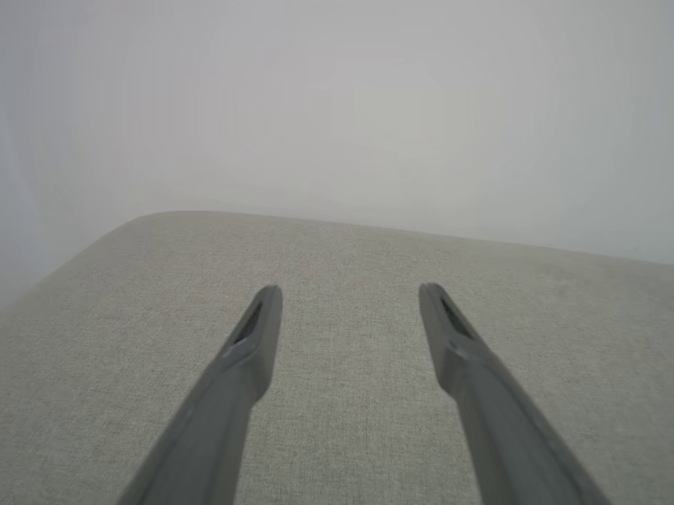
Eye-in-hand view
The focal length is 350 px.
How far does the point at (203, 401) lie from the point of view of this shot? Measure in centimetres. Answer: 7.1 cm.
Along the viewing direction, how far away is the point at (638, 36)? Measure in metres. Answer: 0.496 m.
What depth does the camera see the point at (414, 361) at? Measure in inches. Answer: 10.6 in.
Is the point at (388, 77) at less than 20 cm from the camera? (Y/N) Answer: N.
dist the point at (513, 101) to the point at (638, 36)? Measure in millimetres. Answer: 214 mm.
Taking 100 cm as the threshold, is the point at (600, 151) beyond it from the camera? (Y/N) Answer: N.
